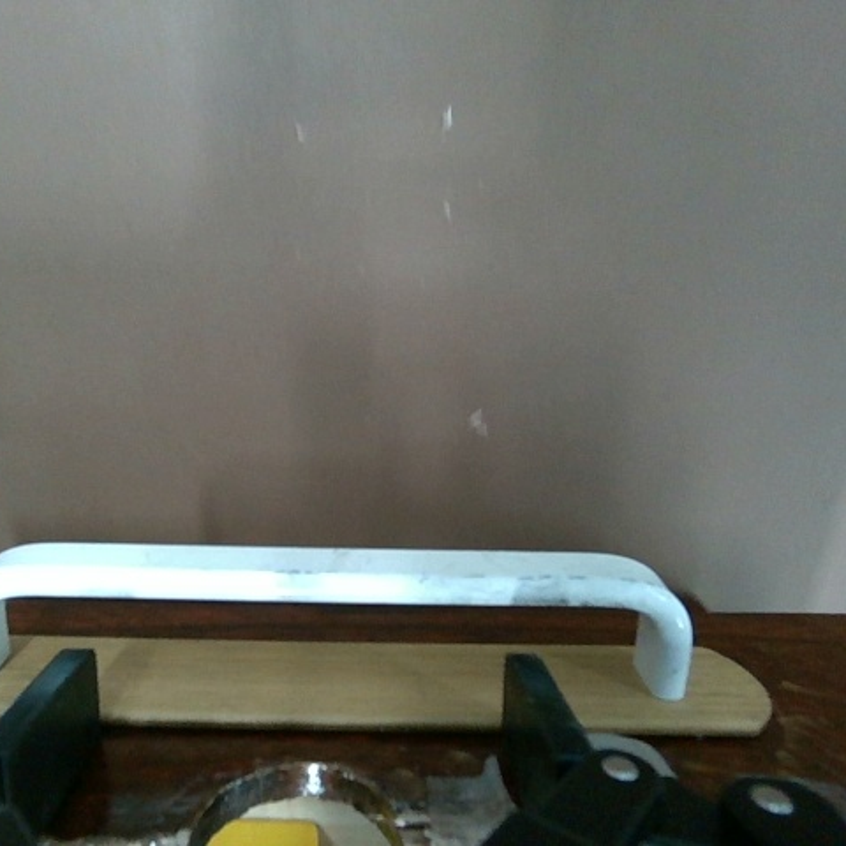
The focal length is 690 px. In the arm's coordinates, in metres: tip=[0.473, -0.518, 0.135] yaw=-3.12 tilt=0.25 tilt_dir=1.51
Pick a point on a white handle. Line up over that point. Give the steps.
White handle: at (96, 571)
Going straight down, the gripper lands at: (328, 462)
Gap right in the picture ≈ -0.051 m
Gap up in the picture ≈ 0.024 m (measured parallel to the ground, though from here the point appears below the landing spot)
Picture right, in the arm's axes = (cos(yaw), sin(yaw)) = (cos(-3.12), sin(-3.12)) = (-1.000, -0.022)
Picture up, in the arm's axes = (-sin(yaw), cos(yaw)) = (0.022, -1.000)
Move = gap right * picture right + gap up * picture up = -0.051 * (-1.000, -0.022) + 0.024 * (0.022, -1.000) = (0.052, -0.023) m
Target = tip + move = (0.473, -0.518) + (0.052, -0.023) = (0.525, -0.541) m
Distance to move = sqrt(0.052^2 + (-0.023)^2) = 0.057 m
Already lined up (within 0.02 m)? 0.057 >= 0.02, so no
